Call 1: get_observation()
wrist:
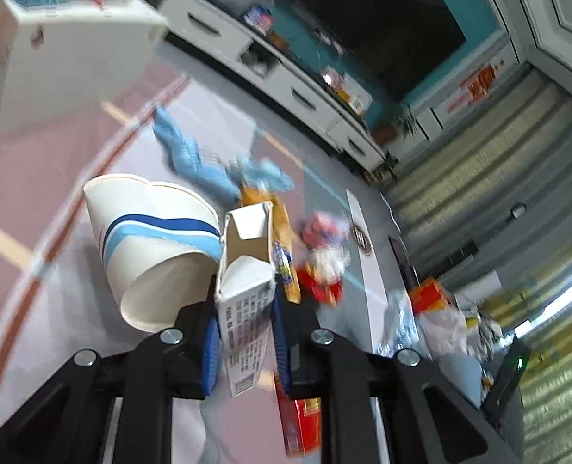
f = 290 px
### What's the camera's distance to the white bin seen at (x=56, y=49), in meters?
0.127m

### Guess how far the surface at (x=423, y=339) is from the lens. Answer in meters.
1.141m

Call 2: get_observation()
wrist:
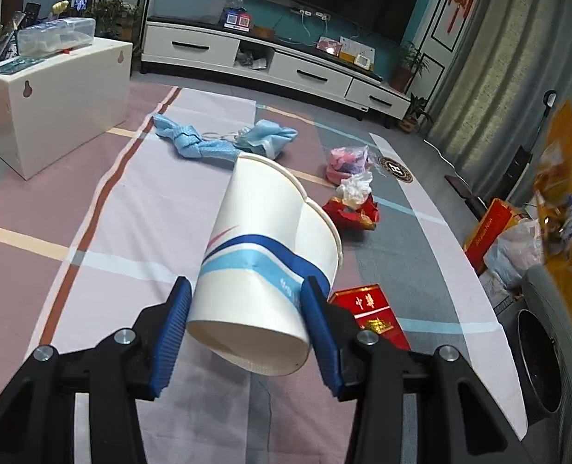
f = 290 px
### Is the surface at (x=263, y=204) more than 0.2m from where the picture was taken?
No

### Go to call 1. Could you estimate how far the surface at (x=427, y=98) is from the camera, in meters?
2.156m

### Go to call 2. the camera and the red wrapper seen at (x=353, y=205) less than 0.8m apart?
Yes

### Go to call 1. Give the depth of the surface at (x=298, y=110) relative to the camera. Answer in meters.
1.881m

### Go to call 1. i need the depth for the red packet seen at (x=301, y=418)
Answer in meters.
0.220m

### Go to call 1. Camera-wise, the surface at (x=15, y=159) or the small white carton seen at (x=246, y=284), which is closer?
The small white carton seen at (x=246, y=284)

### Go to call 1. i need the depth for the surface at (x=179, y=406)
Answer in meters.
0.170m

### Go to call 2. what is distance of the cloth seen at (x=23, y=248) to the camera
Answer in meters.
0.166m

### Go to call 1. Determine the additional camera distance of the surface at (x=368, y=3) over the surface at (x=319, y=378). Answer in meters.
1.415m

